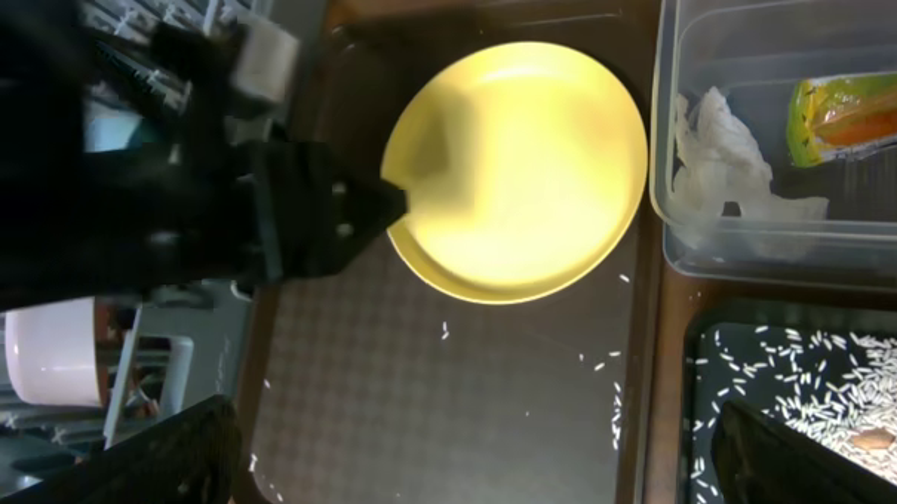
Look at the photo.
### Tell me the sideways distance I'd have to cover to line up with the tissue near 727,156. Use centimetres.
Right by 14.6 centimetres.

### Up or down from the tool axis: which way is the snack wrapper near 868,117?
Up.

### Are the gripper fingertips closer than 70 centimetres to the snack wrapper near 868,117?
Yep.

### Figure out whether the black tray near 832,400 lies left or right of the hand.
Right.

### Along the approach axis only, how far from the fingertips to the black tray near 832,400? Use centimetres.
12.8 centimetres.

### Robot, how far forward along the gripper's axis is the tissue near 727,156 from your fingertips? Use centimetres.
20.5 centimetres.

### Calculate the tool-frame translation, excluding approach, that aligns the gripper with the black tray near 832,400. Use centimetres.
Right by 19.0 centimetres and down by 9.9 centimetres.

